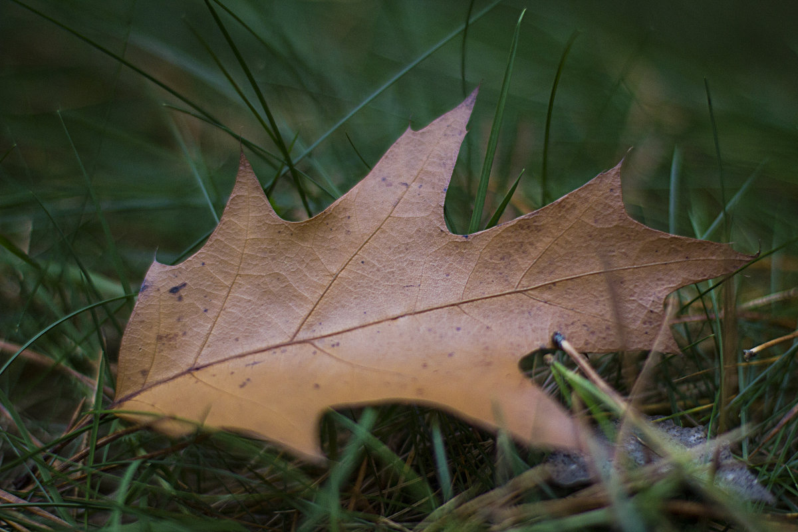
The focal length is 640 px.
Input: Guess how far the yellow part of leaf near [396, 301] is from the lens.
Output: 0.122 m.
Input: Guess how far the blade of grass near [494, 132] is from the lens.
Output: 0.141 m.
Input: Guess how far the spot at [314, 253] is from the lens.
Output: 0.126 m.
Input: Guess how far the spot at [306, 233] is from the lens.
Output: 0.127 m.
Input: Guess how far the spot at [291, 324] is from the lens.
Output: 0.123 m.
